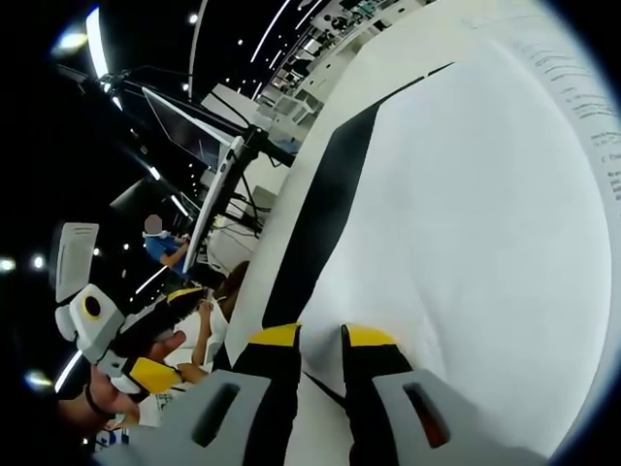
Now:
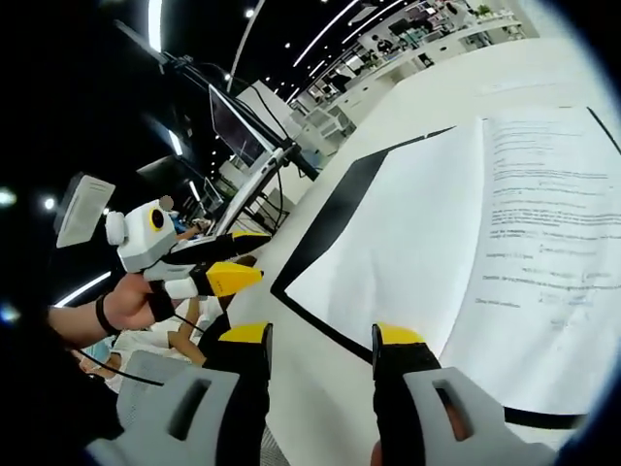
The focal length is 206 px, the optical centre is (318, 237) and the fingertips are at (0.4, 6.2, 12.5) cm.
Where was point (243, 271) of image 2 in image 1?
[162, 372]
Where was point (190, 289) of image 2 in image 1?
[129, 387]
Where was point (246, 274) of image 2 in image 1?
[167, 375]
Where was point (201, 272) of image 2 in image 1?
[127, 371]
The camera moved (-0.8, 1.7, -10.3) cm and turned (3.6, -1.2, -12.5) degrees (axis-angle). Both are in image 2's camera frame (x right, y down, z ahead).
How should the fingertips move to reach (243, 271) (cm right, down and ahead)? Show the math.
Match in image 1: (162, 372)
Lens distortion: too large to triangulate
Depth ~ 15.5 cm
Right of the camera ~ -6.0 cm
Down from the camera ~ 2.7 cm
From the fingertips = (right, down, depth) - fingertips = (-6.0, 2.7, 15.5) - (0.4, 6.2, 12.5) = (-6.4, -3.5, 3.0) cm
Between the fingers? no
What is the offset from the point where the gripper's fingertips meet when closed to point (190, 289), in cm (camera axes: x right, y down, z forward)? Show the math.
Match in image 1: (129, 387)
Lens distortion: too large to triangulate
Depth ~ 14.8 cm
Right of the camera ~ -11.0 cm
Down from the camera ~ 4.5 cm
From the fingertips = (right, down, depth) - fingertips = (-11.0, 4.5, 14.8) - (0.4, 6.2, 12.5) = (-11.4, -1.7, 2.3) cm
Between the fingers? no
